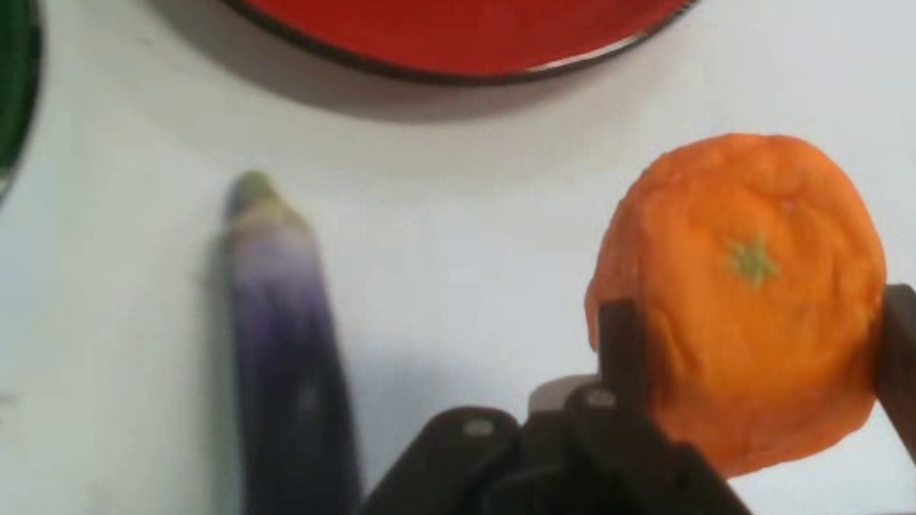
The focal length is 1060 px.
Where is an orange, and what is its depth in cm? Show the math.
Pixel: (744, 248)
Opposite edges: (695, 145), (782, 462)
Span in the image = √((782 - 695)² + (462 - 145)²) = 329 px
Real span ≈ 5.6 cm
Distance = focal length × real span / span in the image = 1060 × 5.6 / 329 = 18.0 cm
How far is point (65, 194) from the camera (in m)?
0.35
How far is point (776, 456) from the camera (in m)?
0.18
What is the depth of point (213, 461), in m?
0.33
